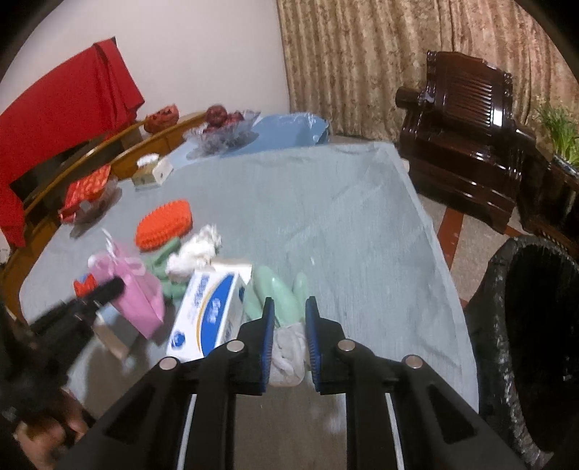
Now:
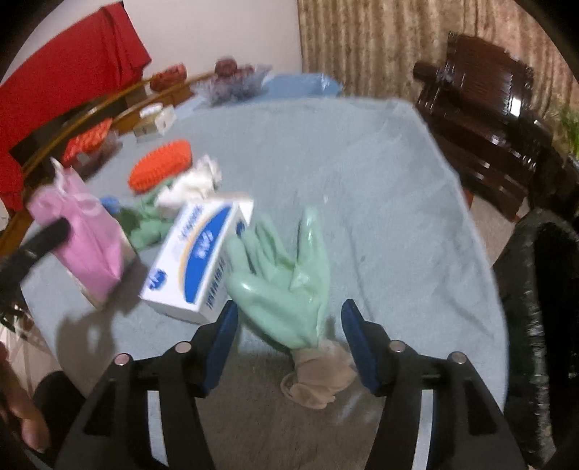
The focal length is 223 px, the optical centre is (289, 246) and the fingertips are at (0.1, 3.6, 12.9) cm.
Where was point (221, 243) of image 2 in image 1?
[228, 309]
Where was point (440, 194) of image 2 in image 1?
[416, 243]
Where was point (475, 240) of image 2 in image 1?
[447, 286]
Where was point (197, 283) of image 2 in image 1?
[211, 344]
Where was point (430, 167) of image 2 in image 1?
[407, 216]
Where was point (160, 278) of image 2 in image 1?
[179, 339]
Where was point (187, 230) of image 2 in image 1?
[198, 297]
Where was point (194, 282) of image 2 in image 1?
[209, 342]
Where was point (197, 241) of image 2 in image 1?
[207, 307]
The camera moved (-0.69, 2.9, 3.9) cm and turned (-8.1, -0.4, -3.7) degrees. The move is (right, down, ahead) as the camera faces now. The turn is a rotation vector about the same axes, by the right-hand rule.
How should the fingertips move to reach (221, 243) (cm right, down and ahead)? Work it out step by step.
Same point in image 1: (228, 309)
Lens distortion: too large to triangulate
Depth ≈ 16.4 cm
Right of the camera ≈ -5.2 cm
Down from the camera ≈ -0.2 cm
From the fingertips = (right, down, depth) - fingertips = (-5.2, -0.2, 16.4) - (0.1, 3.6, 12.9) = (-5.3, -3.8, 3.5) cm
Is that point where the fingertips would close? no
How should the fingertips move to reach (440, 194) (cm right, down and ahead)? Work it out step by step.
Same point in image 1: (416, 243)
Lens distortion: too large to triangulate
Depth ≈ 19.3 cm
Right of the camera ≈ 16.1 cm
Down from the camera ≈ -5.6 cm
From the fingertips = (right, down, depth) - fingertips = (16.1, -5.6, 19.3) - (0.1, 3.6, 12.9) = (16.0, -9.2, 6.4) cm
Is that point where the fingertips would close? no
